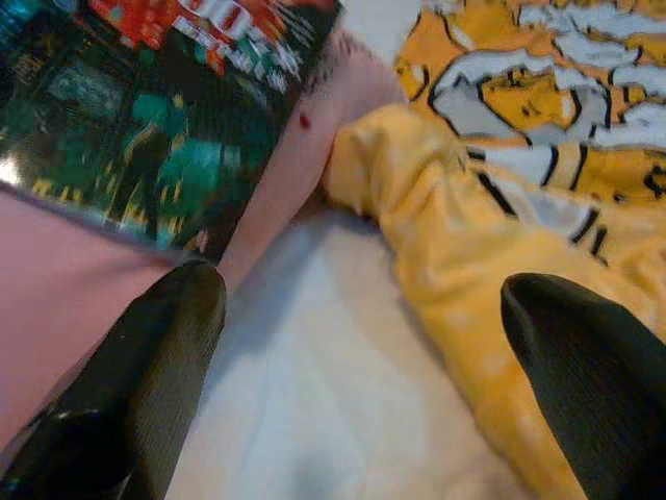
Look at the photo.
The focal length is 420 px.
**Camera-to-spot at (534, 299) range?
a. 60.0 cm b. 31.8 cm c. 16.9 cm d. 8.9 cm**
d. 8.9 cm

**Which is the more faraway one, the spot at (347, 483) or the spot at (497, 42)?
a. the spot at (497, 42) b. the spot at (347, 483)**
a. the spot at (497, 42)

**Seen from the camera, which is farther off, the spot at (150, 151) or the spot at (289, 115)?
a. the spot at (150, 151) b. the spot at (289, 115)**
b. the spot at (289, 115)

**From where this photo was taken, how far away is the spot at (533, 322)?
a. 19.5 cm b. 8.9 cm**
b. 8.9 cm

**How long would a straight line from the spot at (497, 42) to the spot at (289, 115) be?
a. 18.0 cm b. 27.3 cm c. 41.4 cm**
c. 41.4 cm

**distance from camera to the spot at (281, 57)?
a. 35.7 cm b. 9.6 cm c. 23.0 cm d. 14.8 cm**
c. 23.0 cm

